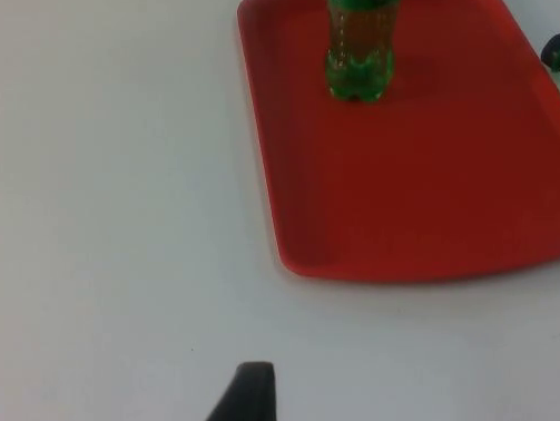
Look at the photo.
**Question:** Give me the range from the camera to the standing bottle near 363,30. Report lengths in mm. Return JSON.
**Answer:** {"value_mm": 534}

**Question:** Is pixel 43,284 further back in the scene than pixel 443,80? Return JSON.
**Answer:** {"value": false}

**Question:** Not the pixel distance, the real one: how far is the tray near 434,185 from the standing bottle near 363,30 (mm)? Return JSON.
**Answer:** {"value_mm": 133}

**Question:** How far is pixel 382,251 from where the picture was taken (mm)? Return JSON.
**Answer:** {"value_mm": 485}

**Question:** Does the camera see pixel 140,274 from a shorter distance than pixel 222,134? Return JSON.
**Answer:** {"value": true}

**Question:** Along the viewing direction, how far away is the tray near 434,185 (mm)? Return JSON.
**Answer:** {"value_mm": 524}

**Question:** Pixel 546,89: more than 400 millimeters from the lens or not? Return JSON.
**Answer:** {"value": true}

**Question:** Camera distance of pixel 350,203 (mm)? Return JSON.
**Answer:** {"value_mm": 515}

